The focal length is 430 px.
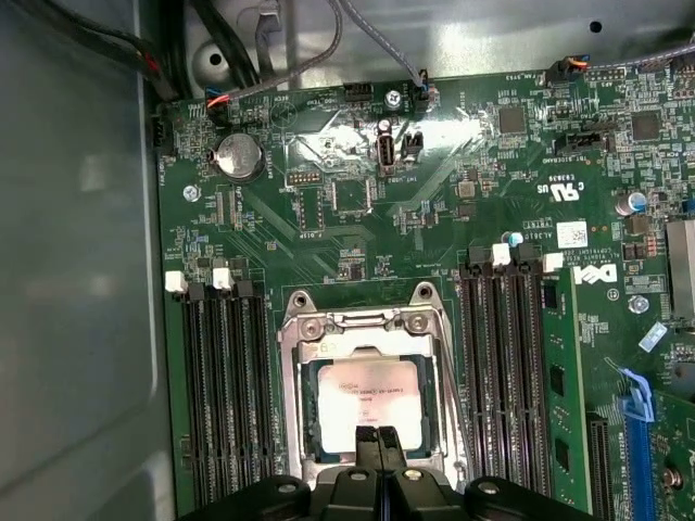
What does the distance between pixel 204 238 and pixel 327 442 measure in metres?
0.105

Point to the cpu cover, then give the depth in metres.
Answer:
(364, 323), 0.186 metres

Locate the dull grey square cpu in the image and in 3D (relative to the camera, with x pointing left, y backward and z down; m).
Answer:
(369,405), at (-0.010, -0.182, 0.059)

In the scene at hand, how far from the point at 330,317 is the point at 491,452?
0.092 meters

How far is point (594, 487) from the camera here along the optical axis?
0.177m

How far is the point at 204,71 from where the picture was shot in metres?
0.213

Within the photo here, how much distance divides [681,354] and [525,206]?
93mm

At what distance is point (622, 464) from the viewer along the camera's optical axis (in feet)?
0.603

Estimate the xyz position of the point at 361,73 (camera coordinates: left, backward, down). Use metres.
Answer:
(-0.007, -0.207, -0.093)

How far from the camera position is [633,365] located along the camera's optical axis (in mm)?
186

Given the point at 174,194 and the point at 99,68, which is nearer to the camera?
the point at 99,68

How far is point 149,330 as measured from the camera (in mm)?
187

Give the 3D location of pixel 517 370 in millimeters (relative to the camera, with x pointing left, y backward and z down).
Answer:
(-74, -185, 45)

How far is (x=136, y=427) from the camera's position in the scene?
17.1 cm

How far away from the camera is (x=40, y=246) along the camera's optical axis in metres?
0.127

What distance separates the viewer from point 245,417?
0.189 meters

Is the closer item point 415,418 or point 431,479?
point 431,479

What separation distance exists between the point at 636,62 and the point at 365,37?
0.122m

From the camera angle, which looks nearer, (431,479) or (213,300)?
(431,479)
